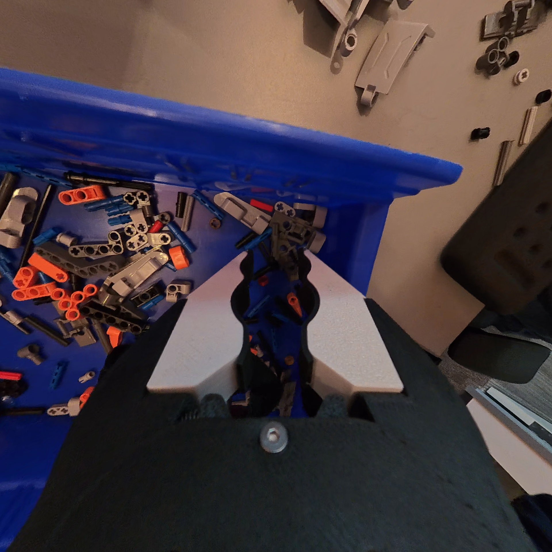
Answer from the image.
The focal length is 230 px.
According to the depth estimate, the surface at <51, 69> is 0.125 meters from the camera.
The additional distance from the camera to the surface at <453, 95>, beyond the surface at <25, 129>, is 0.089 meters.
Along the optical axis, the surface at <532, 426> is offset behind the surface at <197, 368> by 1.167 meters.
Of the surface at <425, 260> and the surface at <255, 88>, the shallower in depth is the surface at <255, 88>.
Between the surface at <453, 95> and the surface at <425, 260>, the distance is 0.117 meters.
